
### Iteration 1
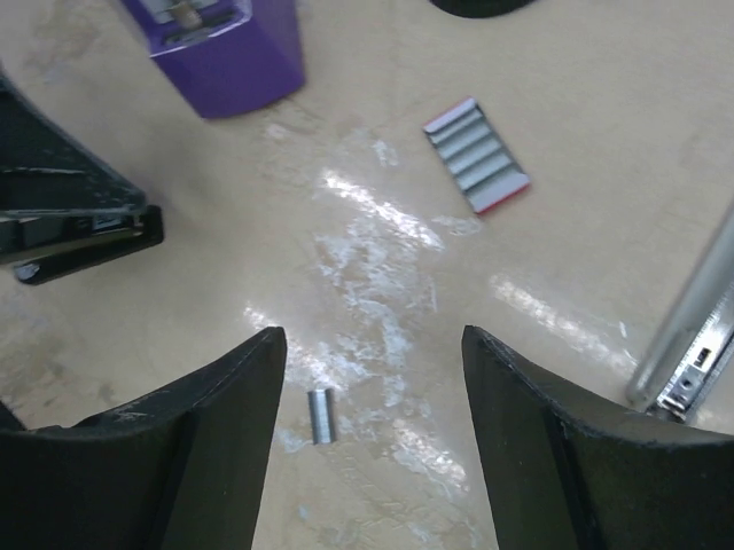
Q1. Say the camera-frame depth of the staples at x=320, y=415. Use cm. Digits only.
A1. 30.6

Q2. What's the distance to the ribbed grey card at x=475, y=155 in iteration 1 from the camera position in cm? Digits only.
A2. 29.5

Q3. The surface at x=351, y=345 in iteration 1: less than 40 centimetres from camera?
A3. Yep.


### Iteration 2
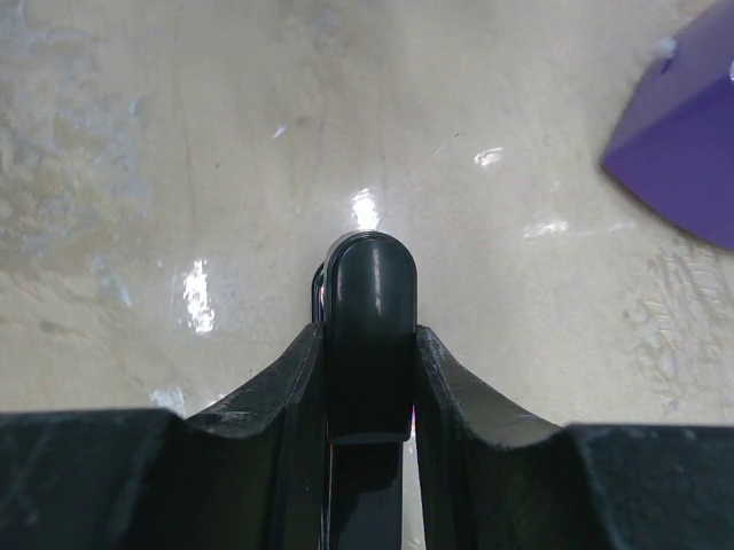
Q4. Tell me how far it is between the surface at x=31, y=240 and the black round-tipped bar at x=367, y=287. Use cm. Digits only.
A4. 16.3

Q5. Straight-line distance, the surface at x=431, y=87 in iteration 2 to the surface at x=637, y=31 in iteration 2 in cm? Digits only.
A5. 12.8

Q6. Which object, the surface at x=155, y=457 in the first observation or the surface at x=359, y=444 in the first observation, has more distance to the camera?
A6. surface at x=359, y=444 in the first observation

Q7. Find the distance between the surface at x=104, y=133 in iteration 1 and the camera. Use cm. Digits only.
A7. 39.2

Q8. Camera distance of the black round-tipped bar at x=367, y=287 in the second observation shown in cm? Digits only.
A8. 13.0

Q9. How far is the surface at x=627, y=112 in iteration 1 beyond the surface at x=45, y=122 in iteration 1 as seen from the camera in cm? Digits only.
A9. 3.7

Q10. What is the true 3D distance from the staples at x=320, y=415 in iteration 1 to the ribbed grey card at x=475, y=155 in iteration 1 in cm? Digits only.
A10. 20.2

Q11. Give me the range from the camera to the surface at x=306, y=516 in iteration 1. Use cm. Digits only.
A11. 30.1

